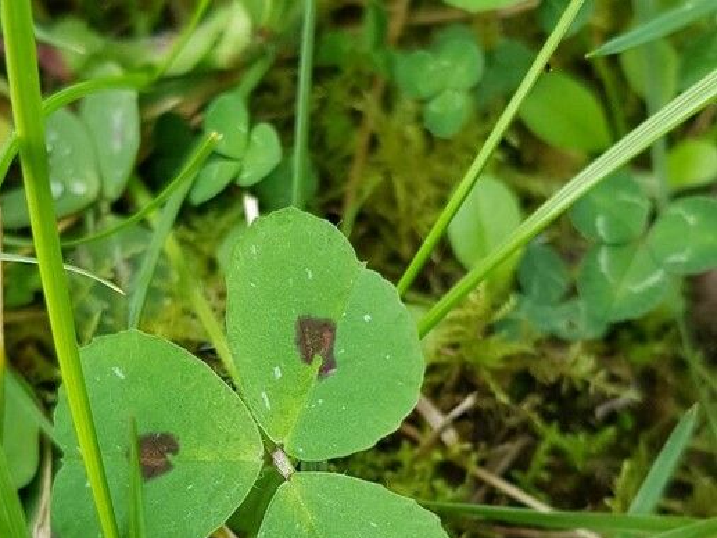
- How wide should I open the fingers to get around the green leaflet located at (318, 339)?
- Roughly 1.5 cm
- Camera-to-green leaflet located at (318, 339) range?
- Roughly 12.4 cm
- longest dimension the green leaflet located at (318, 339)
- Roughly 2.1 cm
